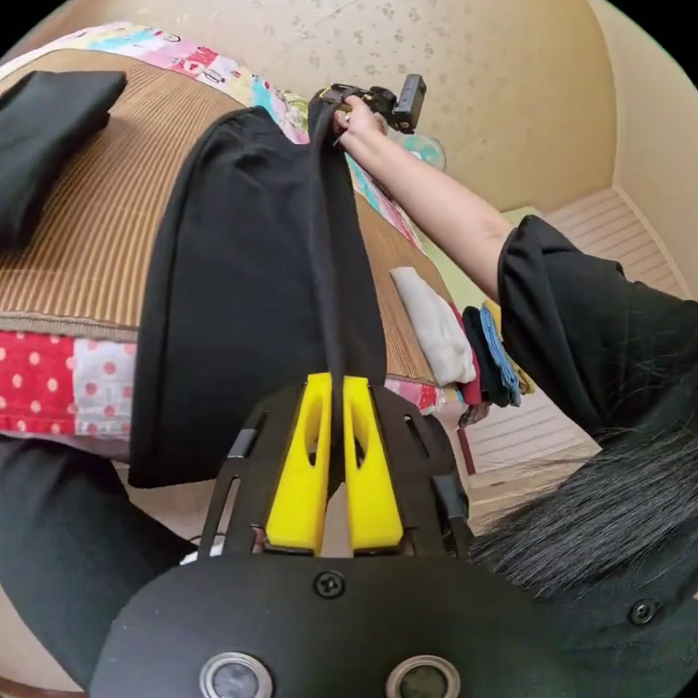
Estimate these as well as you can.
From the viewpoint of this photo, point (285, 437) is 8.5 cm away.
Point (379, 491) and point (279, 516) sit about 3.0 cm from each other.
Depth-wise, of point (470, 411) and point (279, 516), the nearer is point (279, 516).
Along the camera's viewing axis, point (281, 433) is 8.6 cm out.
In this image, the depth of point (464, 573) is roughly 4.1 cm.
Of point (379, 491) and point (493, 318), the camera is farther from point (493, 318).
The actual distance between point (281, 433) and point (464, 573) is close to 7.1 cm.
